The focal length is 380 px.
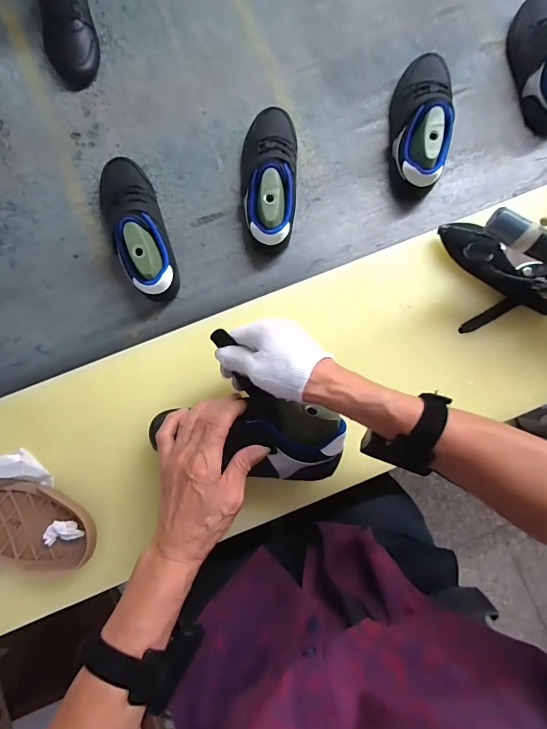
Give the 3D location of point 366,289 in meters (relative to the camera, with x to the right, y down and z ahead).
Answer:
(0.124, -0.100, 0.499)

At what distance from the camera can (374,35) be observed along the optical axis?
588 millimetres

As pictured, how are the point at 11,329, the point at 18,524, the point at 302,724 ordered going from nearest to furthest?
the point at 302,724 < the point at 18,524 < the point at 11,329

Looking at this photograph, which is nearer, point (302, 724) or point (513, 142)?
point (302, 724)

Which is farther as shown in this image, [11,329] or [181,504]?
[11,329]

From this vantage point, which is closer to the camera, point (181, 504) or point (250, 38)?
point (181, 504)

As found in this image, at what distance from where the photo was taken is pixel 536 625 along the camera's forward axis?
112.0 cm

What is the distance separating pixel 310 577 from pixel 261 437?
19.6cm

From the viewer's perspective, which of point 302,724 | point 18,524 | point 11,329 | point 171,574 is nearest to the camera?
point 302,724

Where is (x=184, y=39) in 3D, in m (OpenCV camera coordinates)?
(-0.142, -0.517, 0.597)

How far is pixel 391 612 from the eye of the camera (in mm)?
383

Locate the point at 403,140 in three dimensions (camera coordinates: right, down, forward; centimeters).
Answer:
(18.1, -31.4, 52.5)

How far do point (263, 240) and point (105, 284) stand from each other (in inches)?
9.68

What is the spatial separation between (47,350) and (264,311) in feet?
1.068

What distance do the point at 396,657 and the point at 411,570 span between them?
0.141 m

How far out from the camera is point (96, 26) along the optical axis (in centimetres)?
58.8

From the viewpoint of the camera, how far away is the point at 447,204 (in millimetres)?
563

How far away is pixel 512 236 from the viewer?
1.298ft

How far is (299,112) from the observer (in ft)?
1.907

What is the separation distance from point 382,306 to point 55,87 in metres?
0.601

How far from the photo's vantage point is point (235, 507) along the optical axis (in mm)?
362

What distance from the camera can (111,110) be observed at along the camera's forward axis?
1.903 ft

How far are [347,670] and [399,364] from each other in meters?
0.336
